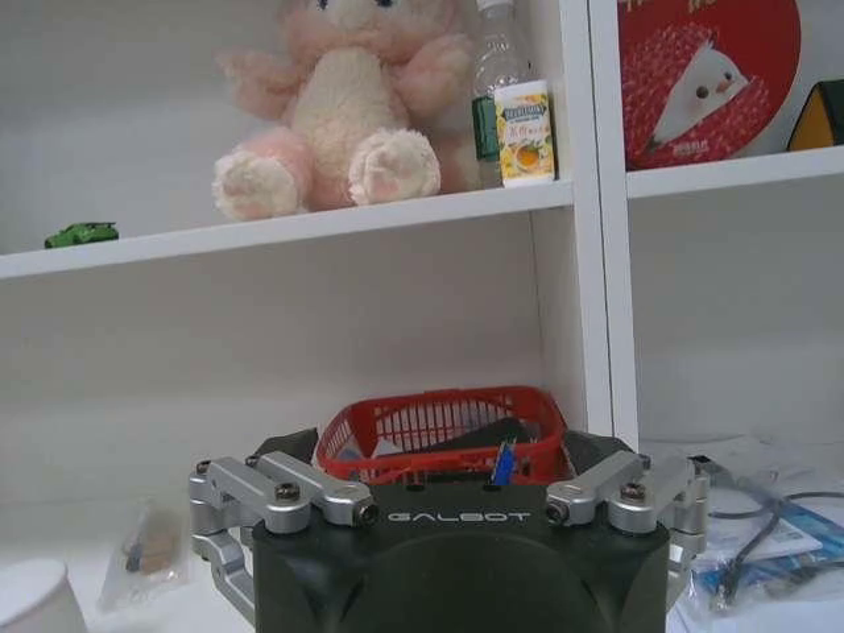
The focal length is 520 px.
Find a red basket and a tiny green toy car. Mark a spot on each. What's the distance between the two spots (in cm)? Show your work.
Red basket: at (442, 423), depth ~ 65.2 cm
Tiny green toy car: at (79, 234), depth ~ 48.9 cm
Offset across the image ~ 41.4 cm
Depth offset = 65.2 - 48.9 = 16.3 cm
Straight-line distance = sqrt(offset across the image**2 + depth offset**2) = sqrt(41.4**2 + 16.3**2) = 44.5 cm
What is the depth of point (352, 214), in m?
0.387
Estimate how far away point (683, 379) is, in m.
0.633
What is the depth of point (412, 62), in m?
0.486
